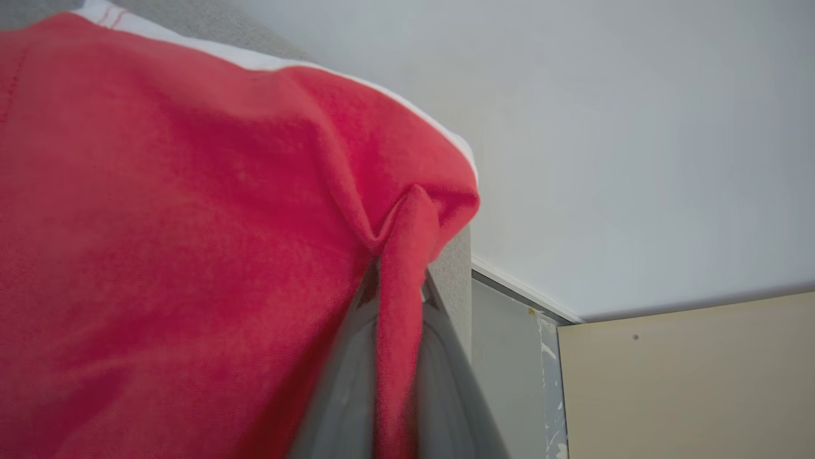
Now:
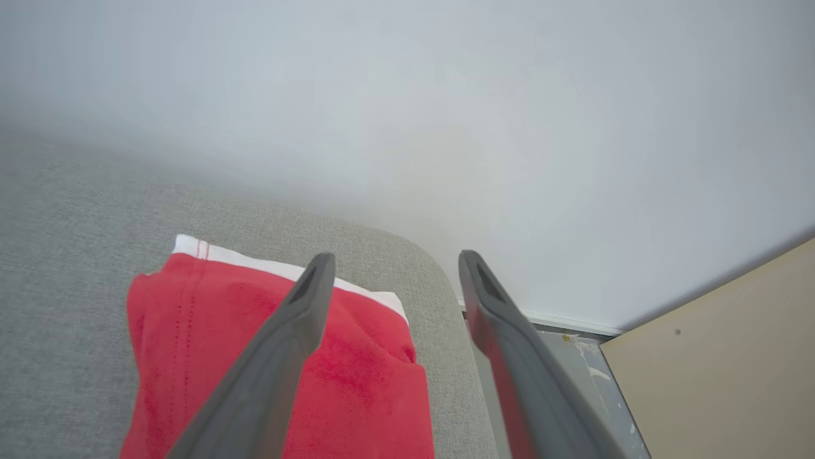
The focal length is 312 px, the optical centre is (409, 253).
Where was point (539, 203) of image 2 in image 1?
[586, 148]
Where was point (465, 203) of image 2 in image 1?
[511, 113]
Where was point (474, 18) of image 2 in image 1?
out of view
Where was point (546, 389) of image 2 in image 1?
on the gripper
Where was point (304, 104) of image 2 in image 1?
out of view
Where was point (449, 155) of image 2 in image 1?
[525, 41]
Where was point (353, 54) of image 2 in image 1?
out of view
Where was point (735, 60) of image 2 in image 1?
out of view
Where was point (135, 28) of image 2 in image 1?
out of view
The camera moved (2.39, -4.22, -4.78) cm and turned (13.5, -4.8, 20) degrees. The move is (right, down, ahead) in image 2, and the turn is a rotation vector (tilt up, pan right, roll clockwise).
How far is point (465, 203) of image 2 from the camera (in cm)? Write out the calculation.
Same point in image 1: (511, 113)
Lens distortion: small
Corrected for the turn = (511, 113) rotated by (-13.5, 4.8, -20) degrees = (491, 162)
Shift in y = 162 - 203 = -41 px
Pixels from centre = 162 - 253 = -91 px
Depth = (focal length × move down - pixels from centre × move ahead) / shift = (312 × (-4.22) - (-91) × (-4.78)) / (-41) = (-1316.64 - 434.98) / (-41) = -1751.62 / (-41) = 42.7 cm
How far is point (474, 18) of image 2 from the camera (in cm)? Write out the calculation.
Same point in image 1: out of view, so can't triangulate
Depth ≈ 27.8 cm
